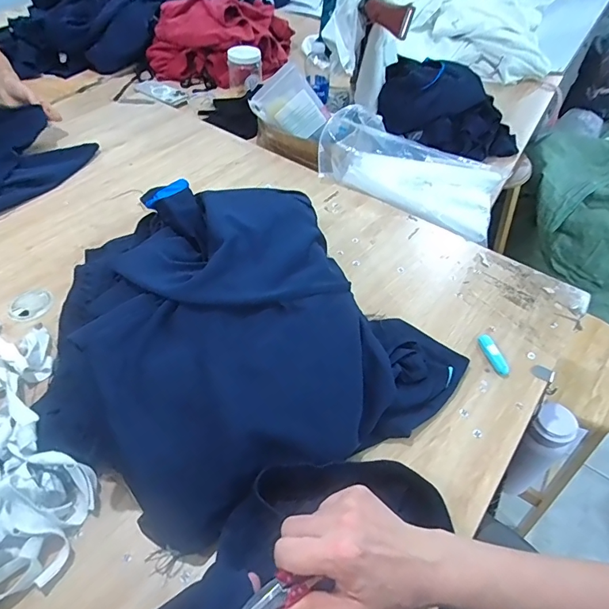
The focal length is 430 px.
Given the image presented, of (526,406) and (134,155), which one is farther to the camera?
(134,155)

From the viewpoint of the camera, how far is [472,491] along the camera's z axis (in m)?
0.52

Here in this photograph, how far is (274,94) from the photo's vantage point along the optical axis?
92.0cm

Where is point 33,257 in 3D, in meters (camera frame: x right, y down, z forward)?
(-0.468, -0.082, 0.748)

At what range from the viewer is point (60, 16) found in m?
1.27

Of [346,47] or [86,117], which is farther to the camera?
[86,117]

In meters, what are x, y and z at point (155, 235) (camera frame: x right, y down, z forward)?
(-0.210, -0.097, 0.610)

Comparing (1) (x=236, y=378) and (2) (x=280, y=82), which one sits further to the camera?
(2) (x=280, y=82)

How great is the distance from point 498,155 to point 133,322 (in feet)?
3.22

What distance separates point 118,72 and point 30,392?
1.10 m

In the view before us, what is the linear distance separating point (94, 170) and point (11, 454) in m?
0.63

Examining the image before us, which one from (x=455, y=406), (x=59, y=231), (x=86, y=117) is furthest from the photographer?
(x=86, y=117)

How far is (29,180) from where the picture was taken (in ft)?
2.80

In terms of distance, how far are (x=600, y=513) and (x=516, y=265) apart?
899 mm

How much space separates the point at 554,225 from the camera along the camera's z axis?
143.7 centimetres

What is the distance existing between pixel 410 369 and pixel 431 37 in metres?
1.22

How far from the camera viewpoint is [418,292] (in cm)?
71.1

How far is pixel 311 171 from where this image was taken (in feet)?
3.09

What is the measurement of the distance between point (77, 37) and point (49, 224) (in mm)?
771

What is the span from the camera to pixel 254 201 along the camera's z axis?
2.173ft

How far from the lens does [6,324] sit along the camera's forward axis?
657 millimetres

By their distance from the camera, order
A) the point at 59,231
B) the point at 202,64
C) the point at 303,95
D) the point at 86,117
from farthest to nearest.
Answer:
the point at 202,64, the point at 86,117, the point at 303,95, the point at 59,231

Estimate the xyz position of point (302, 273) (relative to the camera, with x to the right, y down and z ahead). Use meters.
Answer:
(-0.003, -0.041, 0.578)
